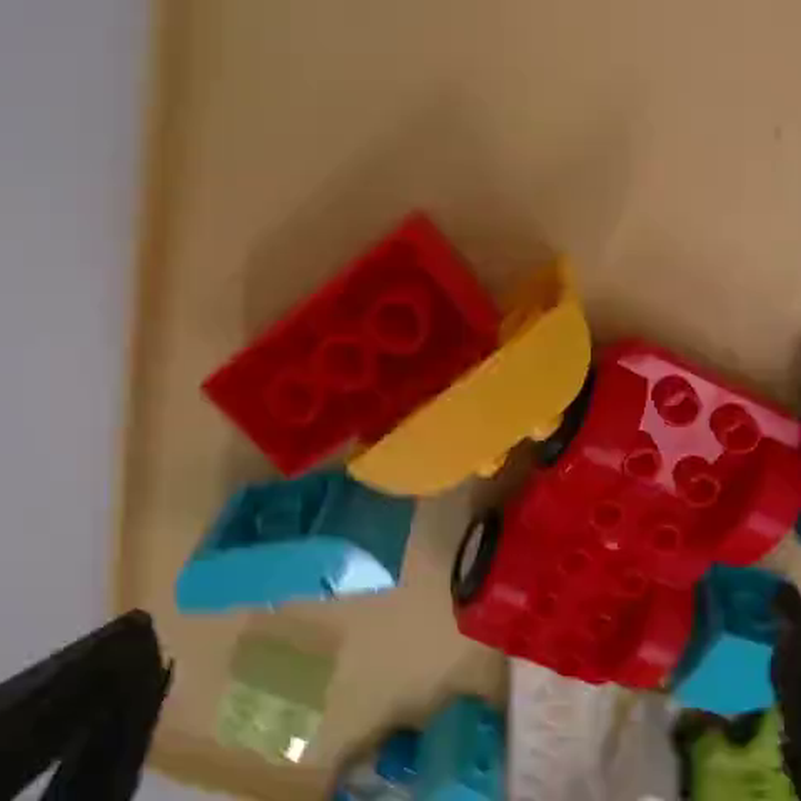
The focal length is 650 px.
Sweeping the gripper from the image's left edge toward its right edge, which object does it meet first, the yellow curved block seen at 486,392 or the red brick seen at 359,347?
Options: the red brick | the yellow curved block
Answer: the red brick
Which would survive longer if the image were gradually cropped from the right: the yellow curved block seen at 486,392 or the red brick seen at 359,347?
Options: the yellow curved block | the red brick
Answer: the red brick
